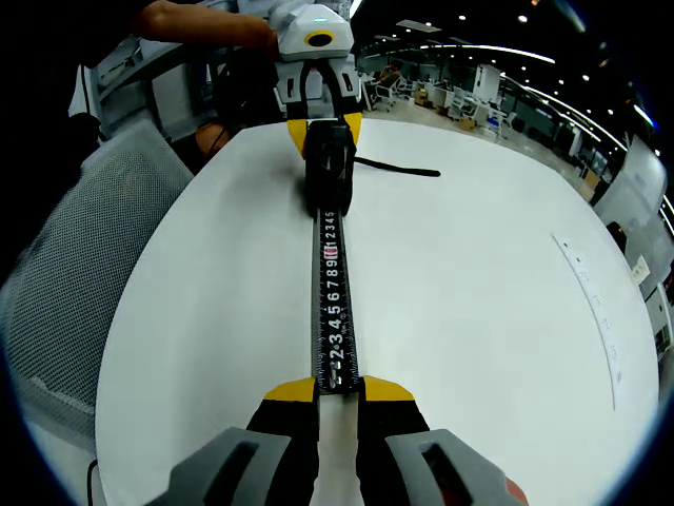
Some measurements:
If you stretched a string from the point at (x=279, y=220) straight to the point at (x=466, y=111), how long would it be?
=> roughly 190.8 inches
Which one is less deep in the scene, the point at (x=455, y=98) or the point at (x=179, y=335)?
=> the point at (x=179, y=335)
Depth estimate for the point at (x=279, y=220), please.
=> roughly 8.5 inches
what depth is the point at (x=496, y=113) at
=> roughly 109.9 inches
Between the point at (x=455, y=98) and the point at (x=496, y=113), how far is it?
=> roughly 35.7 inches
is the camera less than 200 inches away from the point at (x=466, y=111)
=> yep
